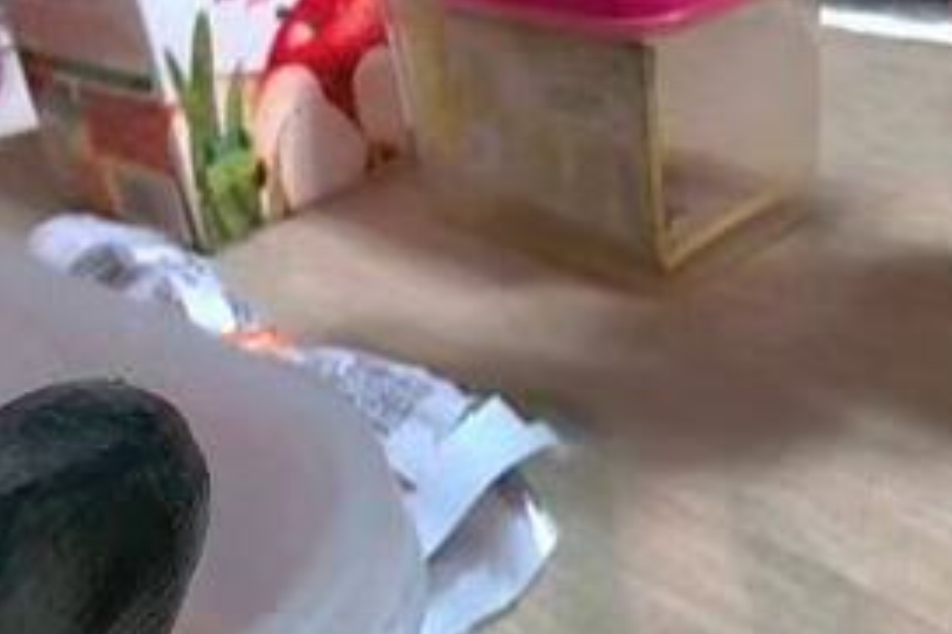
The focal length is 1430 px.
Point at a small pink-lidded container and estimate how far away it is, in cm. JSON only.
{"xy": [614, 103], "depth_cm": 27.4}
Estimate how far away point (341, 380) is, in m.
0.224
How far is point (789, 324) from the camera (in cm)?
27.6
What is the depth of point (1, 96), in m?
0.444
